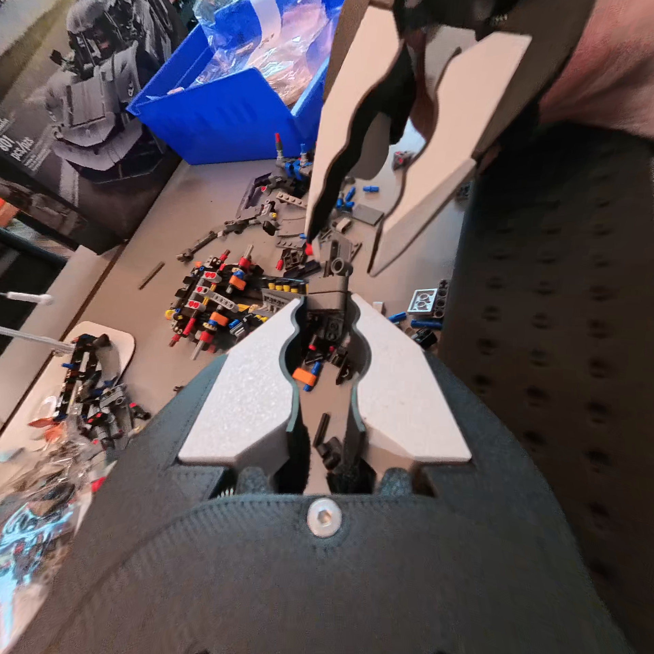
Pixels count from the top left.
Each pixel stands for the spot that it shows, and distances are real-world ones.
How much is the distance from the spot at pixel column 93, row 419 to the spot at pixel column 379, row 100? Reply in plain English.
Approximately 338 millimetres.

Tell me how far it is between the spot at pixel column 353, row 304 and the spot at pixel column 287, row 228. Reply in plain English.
Close to 208 millimetres.

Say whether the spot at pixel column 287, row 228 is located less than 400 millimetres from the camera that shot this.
Yep

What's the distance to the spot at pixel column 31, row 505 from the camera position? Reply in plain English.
About 223 millimetres from the camera.

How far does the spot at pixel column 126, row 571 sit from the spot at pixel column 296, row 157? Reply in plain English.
About 401 millimetres.

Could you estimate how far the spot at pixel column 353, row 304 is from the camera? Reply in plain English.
Maybe 121 millimetres.

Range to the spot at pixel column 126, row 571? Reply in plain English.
The spot at pixel column 126, row 571 sits about 43 millimetres away.

